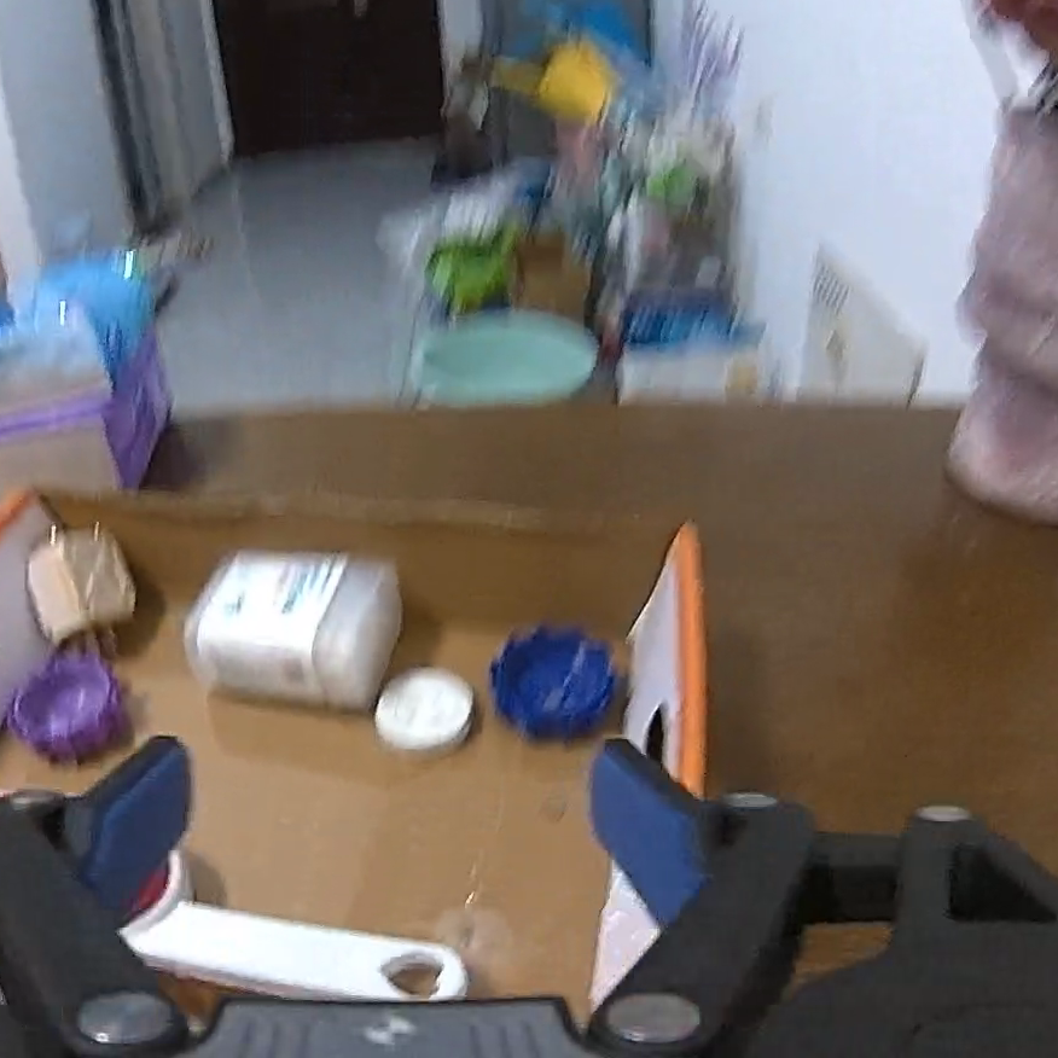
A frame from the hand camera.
Question: To close the gap between the beige charger plug and the white round cap at column 424, row 710 by moving only the white round cap at column 424, row 710, which way should the arm slide it in the image, left or right?
(A) right (B) left
Answer: B

Question: Exchanging the white round cap at column 424, row 710 with the beige charger plug, does the white round cap at column 424, row 710 travel toward the image's right or left side?
(A) right (B) left
Answer: B

Question: To slip past the purple ridged lid at column 70, row 703 without contact, should the gripper travel along the right or left part of the frame?
(A) right (B) left
Answer: A

Question: From the camera's view, which side of the purple ridged lid at column 70, row 703 should you push, right or left, to slide it away from the blue ridged lid at column 558, row 680?
(A) left (B) right
Answer: B

